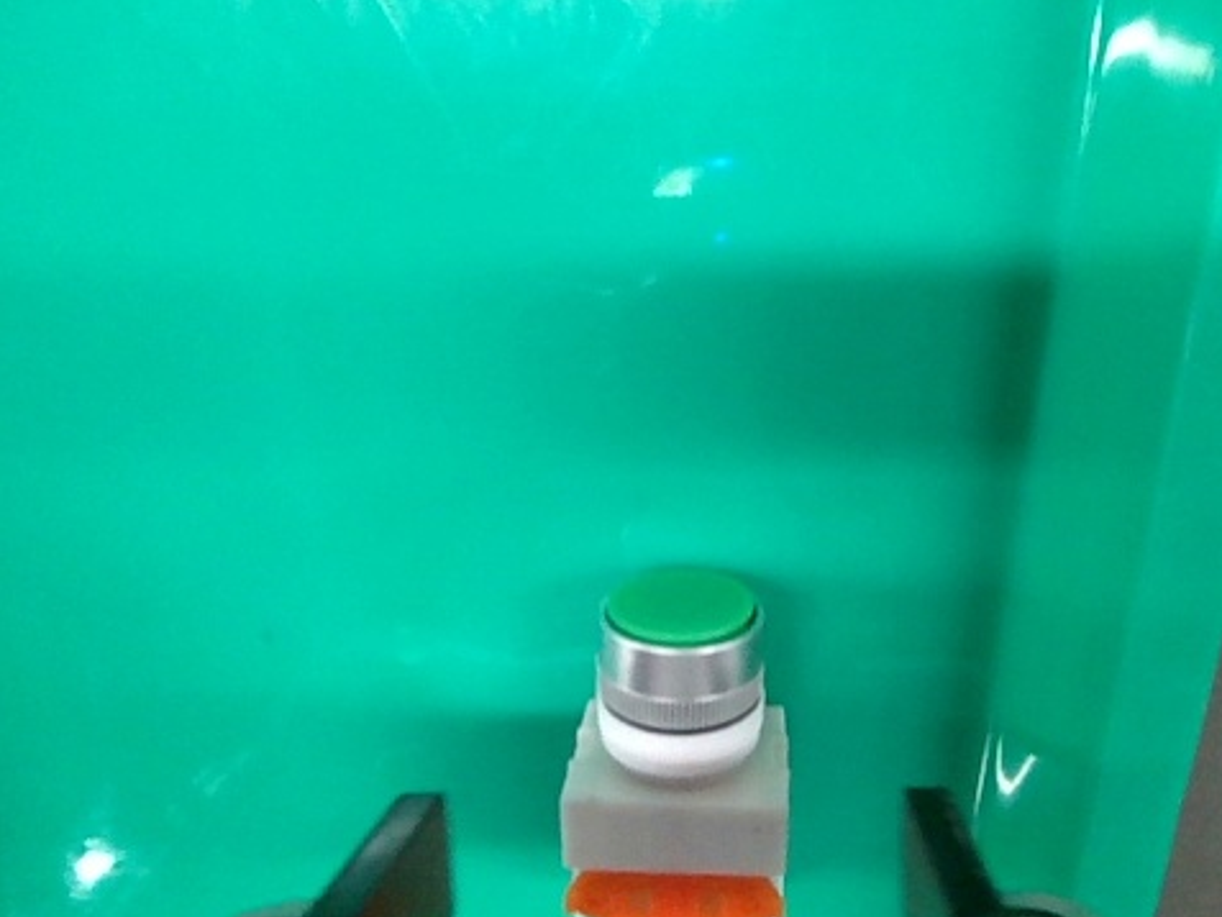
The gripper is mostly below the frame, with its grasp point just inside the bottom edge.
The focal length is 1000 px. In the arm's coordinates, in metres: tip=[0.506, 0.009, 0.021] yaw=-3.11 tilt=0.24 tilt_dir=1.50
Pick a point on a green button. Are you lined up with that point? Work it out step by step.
Green button: pixel (675, 744)
Spot straight below the gripper: (678, 873)
Gap right in the image ≈ 0.001 m
Gap up in the image ≈ 0.026 m
Image right, in the arm's axes = (cos(yaw), sin(yaw)) = (cos(-3.11), sin(-3.11)) = (-1.000, -0.032)
Image up, in the arm's axes = (-sin(yaw), cos(yaw)) = (0.032, -1.000)
Move = gap right × image right + gap up × image up = 0.001 × (-1.000, -0.032) + 0.026 × (0.032, -1.000) = (0.000, -0.026) m
Goal = tip + move = (0.506, 0.009) + (0.000, -0.026) = (0.506, -0.017) m
Length of the move = √(0.000² + (-0.026)²) = 0.026 m
Lined up (within 0.02 m)? 0.026 ≥ 0.02, so no
